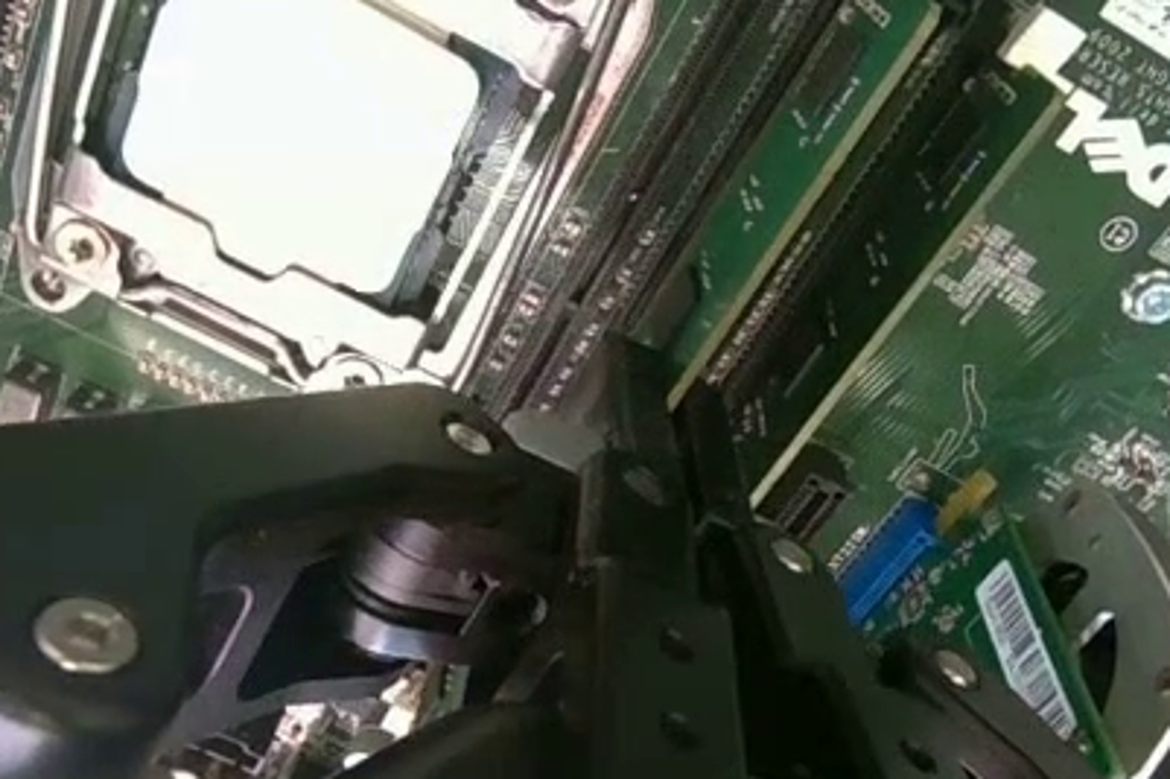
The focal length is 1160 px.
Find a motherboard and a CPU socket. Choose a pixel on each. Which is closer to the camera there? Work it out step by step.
Motherboard: at (1016, 129), depth ~ 13.0 cm
CPU socket: at (342, 48), depth ~ 15.5 cm
Depths: 13.0 < 15.5
Closer to the camera: motherboard
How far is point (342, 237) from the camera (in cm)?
17.0
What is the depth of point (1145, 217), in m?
0.163
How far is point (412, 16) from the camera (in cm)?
15.3
